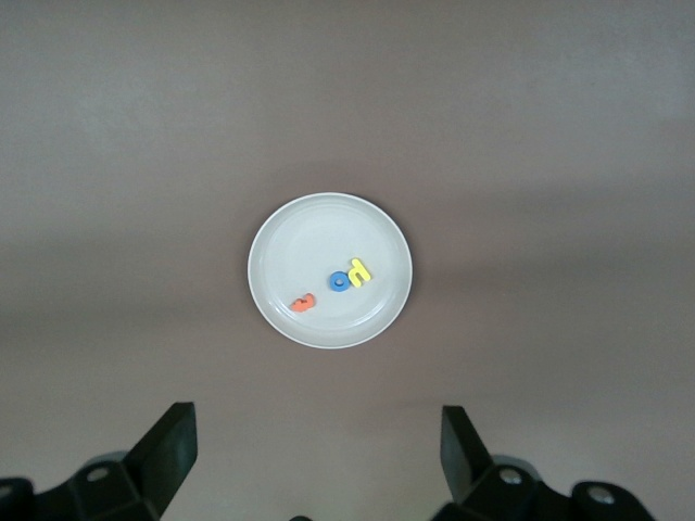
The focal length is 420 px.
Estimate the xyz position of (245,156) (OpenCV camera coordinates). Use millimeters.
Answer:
(-122, -124, 493)

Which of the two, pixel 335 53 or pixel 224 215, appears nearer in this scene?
pixel 335 53

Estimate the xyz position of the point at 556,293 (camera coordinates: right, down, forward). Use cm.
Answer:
(26.7, 4.1, 54.1)

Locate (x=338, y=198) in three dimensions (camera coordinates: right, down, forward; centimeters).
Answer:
(-1.4, -7.4, 48.9)

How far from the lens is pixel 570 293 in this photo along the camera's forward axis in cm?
54.1

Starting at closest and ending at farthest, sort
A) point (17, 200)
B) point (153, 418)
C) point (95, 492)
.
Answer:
point (95, 492)
point (17, 200)
point (153, 418)

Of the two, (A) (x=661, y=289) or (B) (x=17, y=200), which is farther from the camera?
(A) (x=661, y=289)

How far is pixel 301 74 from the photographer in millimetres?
468

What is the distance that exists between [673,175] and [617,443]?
382 millimetres

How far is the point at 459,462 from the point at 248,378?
19.48 inches

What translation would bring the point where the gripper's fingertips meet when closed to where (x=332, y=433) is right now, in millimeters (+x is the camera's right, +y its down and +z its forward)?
(-14, 186, 436)

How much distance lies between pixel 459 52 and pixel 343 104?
140mm

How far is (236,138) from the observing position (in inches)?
19.17

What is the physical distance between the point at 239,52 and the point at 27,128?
26.3 cm

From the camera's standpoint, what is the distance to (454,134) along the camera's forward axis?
0.49m

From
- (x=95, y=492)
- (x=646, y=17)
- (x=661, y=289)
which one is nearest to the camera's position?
(x=95, y=492)

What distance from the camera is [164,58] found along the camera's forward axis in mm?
463

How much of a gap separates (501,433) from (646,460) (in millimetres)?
224

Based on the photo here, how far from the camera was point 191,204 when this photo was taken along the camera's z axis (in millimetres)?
508

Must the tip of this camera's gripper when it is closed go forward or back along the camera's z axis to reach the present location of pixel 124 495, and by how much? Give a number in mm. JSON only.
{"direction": "back", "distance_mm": 65}

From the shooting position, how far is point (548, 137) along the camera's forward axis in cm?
48.8

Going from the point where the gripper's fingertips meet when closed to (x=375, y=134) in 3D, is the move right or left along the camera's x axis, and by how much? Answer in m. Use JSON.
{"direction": "right", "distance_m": 0.040}

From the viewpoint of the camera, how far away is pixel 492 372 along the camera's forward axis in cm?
57.3

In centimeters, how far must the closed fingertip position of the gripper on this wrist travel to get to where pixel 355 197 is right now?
34.5

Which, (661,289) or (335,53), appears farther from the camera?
(661,289)

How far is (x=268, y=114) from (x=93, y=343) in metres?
0.38

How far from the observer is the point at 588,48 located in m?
0.46
